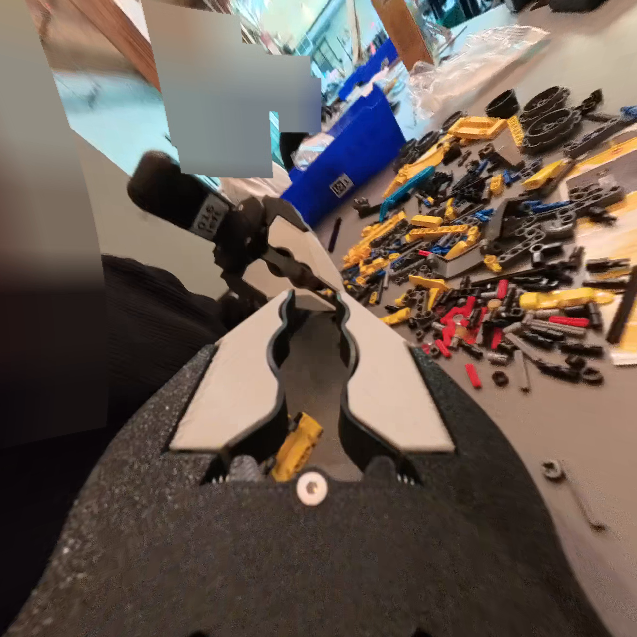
> What's the distance to point <524, 597> from the camera position? Roughly is fine. Reply in plain English.
I'd estimate 4 cm.
> What's the distance to point <465, 351> from the camera position? Roughly is fine. Reply in plain English.
Somewhere near 18 cm.
> Could you check which is nearer to the camera, point <515, 169> or point <83, 114>? Reply in plain English.
Point <515, 169>, I think.
